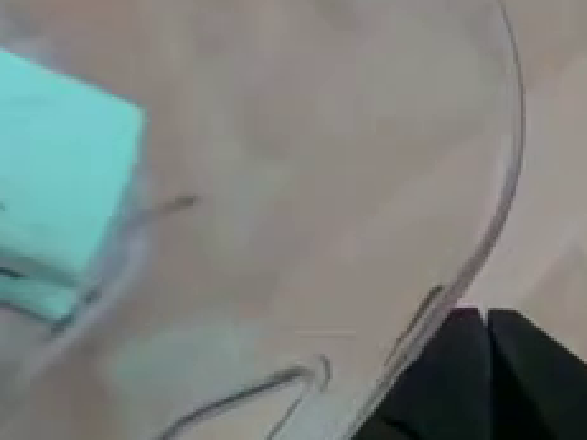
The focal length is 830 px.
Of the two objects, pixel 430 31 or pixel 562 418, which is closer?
pixel 562 418

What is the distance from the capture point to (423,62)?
0.227m

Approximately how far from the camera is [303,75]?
0.687 feet

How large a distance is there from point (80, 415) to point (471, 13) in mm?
152

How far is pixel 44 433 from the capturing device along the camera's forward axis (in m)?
0.172

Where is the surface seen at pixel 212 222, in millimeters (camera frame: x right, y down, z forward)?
(-18, 0, 193)

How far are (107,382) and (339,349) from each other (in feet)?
0.182

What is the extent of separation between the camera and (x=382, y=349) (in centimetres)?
20.9

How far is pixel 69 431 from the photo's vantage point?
0.174m

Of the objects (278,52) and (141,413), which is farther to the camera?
(278,52)

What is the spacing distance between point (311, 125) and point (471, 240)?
0.057 metres

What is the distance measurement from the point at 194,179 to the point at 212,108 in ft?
0.058

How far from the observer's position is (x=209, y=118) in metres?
0.196

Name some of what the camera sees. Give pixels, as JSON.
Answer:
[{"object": "clear plastic bin", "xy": [471, 108]}]

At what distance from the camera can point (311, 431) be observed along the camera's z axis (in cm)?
19.8

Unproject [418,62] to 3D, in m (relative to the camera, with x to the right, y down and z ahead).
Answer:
(0.035, -0.044, 0.227)

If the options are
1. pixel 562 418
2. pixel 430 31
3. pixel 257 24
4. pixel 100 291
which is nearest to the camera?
pixel 562 418

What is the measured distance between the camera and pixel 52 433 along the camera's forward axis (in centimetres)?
17.2
